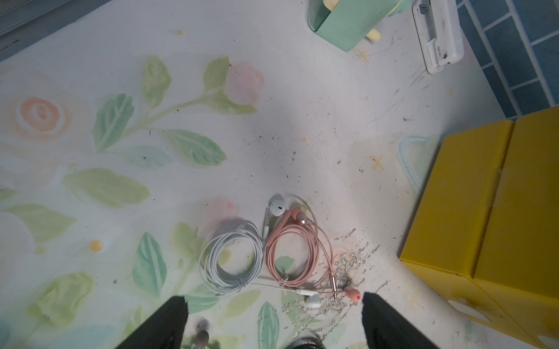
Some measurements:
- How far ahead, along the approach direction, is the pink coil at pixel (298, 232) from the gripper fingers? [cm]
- About 10.6 cm
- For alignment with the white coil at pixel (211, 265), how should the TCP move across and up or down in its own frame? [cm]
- Left: 5.5 cm; down: 4.9 cm
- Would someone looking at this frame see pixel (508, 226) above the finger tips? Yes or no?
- Yes
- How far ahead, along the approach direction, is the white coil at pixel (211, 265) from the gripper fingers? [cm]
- About 6.4 cm
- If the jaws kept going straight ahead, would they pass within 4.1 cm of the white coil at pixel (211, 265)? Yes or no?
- No
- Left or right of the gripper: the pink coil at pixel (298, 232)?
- Right
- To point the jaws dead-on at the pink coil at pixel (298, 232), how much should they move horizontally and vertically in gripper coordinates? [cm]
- Right: 2.7 cm; down: 4.9 cm
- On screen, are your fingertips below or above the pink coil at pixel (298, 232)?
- Below
